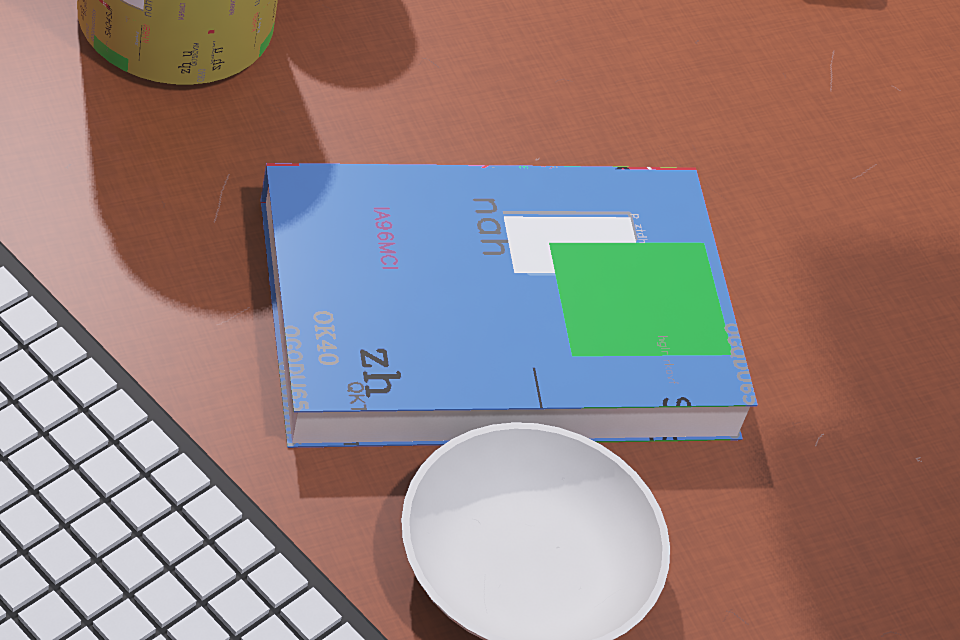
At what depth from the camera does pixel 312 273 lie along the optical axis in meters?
0.940

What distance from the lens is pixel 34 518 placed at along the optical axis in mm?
855

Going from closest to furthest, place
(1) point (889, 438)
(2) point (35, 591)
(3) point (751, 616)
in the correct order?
(2) point (35, 591), (3) point (751, 616), (1) point (889, 438)

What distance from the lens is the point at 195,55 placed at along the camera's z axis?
3.300ft

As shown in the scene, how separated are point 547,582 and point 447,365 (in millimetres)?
97

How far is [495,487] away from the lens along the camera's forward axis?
0.913 m

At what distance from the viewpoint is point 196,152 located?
1.003 meters

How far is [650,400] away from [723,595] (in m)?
0.084

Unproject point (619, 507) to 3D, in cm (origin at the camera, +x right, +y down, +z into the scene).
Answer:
(5.5, 7.4, 90.9)

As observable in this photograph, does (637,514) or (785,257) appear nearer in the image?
(637,514)

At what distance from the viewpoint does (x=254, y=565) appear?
2.827ft

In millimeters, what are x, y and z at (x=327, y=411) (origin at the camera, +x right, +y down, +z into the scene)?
(-60, 36, 899)

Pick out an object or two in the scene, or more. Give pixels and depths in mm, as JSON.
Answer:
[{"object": "book", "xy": [498, 303], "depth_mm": 947}]

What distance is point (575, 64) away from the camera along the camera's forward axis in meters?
1.078

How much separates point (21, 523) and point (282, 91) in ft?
0.878

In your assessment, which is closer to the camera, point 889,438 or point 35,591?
point 35,591

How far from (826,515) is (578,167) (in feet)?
0.614

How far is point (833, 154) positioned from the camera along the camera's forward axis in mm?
1070
